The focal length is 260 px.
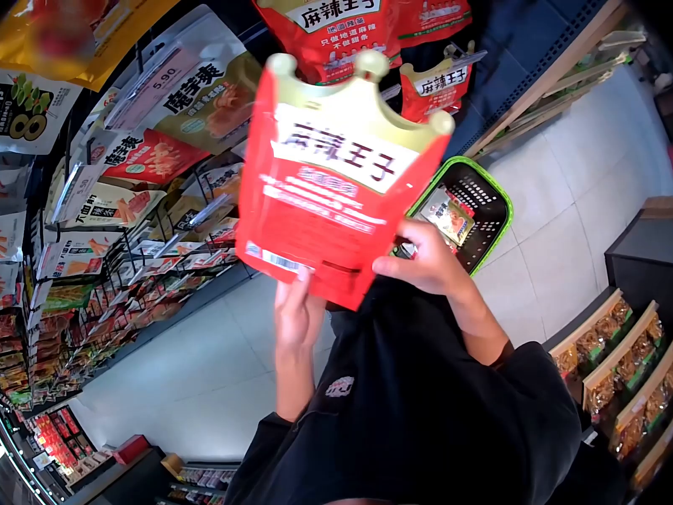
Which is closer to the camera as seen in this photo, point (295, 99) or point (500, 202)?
point (295, 99)

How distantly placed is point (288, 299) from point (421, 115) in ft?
2.06

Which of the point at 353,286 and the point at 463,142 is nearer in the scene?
the point at 353,286

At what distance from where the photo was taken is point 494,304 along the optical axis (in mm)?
1323

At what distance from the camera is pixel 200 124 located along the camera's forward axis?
12.34 inches

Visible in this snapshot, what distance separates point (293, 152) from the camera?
0.736ft

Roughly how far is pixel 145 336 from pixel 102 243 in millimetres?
1404

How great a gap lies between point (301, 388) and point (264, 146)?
33.8cm

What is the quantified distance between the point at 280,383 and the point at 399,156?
0.34 metres

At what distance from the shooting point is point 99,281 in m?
0.58

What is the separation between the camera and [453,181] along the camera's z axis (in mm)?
1131

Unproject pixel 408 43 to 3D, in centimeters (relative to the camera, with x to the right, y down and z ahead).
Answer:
(14.4, -39.7, 36.2)

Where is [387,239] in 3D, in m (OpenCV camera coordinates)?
(0.054, -0.014, 0.272)

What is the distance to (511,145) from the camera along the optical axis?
4.041 feet

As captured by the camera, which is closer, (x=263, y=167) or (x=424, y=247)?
(x=263, y=167)

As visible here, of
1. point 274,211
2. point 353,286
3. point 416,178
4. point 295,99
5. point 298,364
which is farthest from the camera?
point 298,364

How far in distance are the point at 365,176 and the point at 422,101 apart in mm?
515

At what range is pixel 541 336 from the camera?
1.23 meters

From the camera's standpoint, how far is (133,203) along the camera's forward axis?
403 millimetres

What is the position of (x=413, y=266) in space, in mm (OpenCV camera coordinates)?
(82, 14, 267)

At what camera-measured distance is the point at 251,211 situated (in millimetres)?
271

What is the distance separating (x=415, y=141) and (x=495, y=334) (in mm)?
295

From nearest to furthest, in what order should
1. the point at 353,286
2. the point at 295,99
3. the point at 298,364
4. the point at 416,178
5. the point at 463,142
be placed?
1. the point at 295,99
2. the point at 416,178
3. the point at 353,286
4. the point at 298,364
5. the point at 463,142
